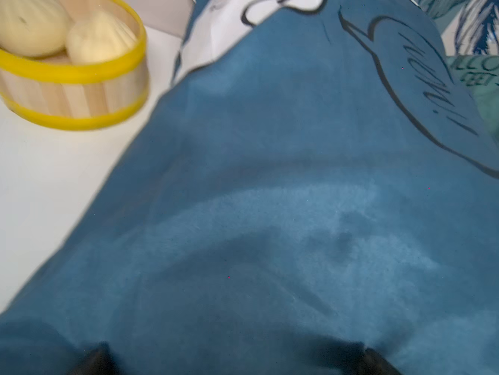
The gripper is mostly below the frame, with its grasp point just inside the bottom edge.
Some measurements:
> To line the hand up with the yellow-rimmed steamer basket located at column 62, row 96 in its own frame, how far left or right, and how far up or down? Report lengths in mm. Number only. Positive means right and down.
[-162, -78]
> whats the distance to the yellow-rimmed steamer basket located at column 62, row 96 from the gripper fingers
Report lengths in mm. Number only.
270
